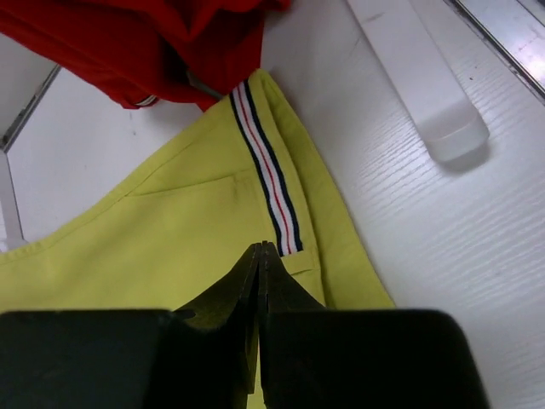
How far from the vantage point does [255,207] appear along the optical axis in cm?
25.8

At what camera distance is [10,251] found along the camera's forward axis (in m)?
0.424

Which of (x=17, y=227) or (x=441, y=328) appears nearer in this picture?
(x=441, y=328)

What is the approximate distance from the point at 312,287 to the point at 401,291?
0.179 feet

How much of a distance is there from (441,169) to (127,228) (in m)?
0.291

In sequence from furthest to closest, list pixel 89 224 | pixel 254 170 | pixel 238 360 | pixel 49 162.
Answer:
pixel 49 162 > pixel 89 224 > pixel 254 170 > pixel 238 360

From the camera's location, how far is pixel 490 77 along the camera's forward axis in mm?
184

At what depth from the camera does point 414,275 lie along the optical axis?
7.85 inches

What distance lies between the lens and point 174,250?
305 mm

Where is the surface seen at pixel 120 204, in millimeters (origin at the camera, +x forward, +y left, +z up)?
(347, 159, 2)

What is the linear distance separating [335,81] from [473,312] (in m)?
0.167

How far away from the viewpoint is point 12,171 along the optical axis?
19.82 inches

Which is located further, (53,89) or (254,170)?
(53,89)

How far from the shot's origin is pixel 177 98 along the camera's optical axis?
254 mm

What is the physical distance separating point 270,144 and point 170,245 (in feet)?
0.452

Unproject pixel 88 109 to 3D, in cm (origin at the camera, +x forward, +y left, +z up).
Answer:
(40.0, 22.3, 11.7)

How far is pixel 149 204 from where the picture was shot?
0.324 metres

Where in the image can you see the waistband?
(170, 43)
